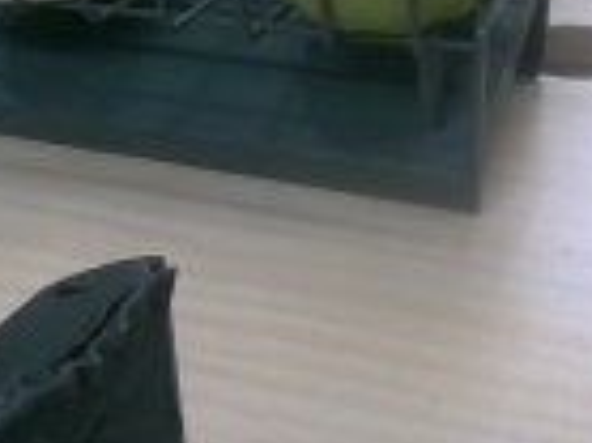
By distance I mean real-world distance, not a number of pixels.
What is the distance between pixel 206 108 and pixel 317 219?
60 mm

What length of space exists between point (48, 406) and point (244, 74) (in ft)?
0.838

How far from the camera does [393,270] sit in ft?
0.863

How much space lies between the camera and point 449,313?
244 mm

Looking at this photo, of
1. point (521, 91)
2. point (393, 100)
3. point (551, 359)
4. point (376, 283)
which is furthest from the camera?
point (521, 91)

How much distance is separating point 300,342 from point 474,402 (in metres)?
0.049

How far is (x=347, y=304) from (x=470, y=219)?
0.169 ft

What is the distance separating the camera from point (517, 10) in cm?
30.3

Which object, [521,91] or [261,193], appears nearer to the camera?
[261,193]

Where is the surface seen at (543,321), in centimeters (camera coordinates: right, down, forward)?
(6.5, 2.7, 23.8)

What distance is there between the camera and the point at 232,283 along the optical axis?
0.876 ft

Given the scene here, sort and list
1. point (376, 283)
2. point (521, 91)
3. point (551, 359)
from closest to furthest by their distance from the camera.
point (551, 359) < point (376, 283) < point (521, 91)

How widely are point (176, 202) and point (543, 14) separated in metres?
0.144

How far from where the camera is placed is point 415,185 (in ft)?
0.932

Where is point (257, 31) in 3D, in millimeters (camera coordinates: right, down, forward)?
(-11, -64, 321)

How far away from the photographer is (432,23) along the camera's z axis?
0.273m

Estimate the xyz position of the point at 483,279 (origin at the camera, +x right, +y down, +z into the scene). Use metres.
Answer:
(0.053, 0.016, 0.255)

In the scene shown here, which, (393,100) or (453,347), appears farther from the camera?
(393,100)

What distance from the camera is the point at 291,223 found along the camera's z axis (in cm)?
28.7

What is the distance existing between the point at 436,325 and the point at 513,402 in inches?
1.30

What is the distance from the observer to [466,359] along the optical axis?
23.0 centimetres

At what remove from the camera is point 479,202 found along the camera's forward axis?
28.3 centimetres
